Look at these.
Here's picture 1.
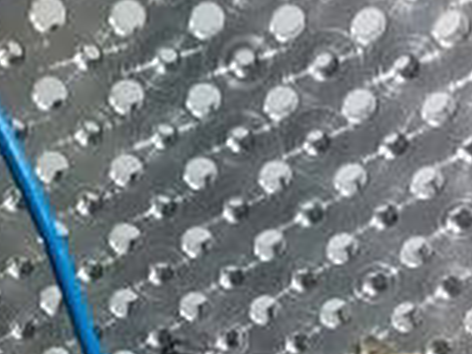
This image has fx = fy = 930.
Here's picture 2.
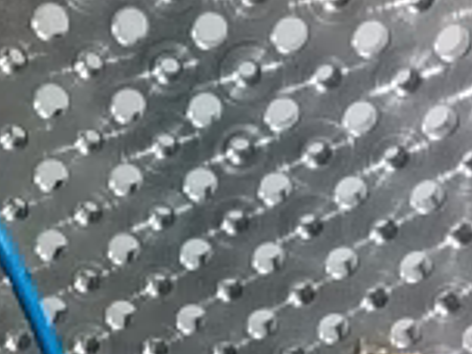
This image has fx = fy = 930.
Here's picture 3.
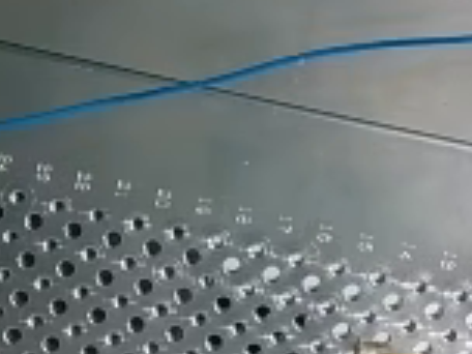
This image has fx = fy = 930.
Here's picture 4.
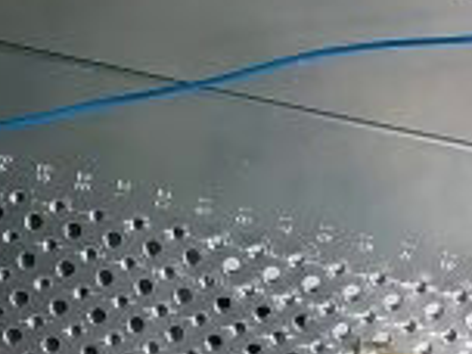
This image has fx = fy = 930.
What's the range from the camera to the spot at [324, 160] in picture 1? ~0.250 m.
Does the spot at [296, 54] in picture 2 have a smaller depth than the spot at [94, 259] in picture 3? Yep.
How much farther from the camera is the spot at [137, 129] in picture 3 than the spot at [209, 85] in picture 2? 0.206 m.
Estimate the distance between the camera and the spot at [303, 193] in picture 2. ~0.251 m.
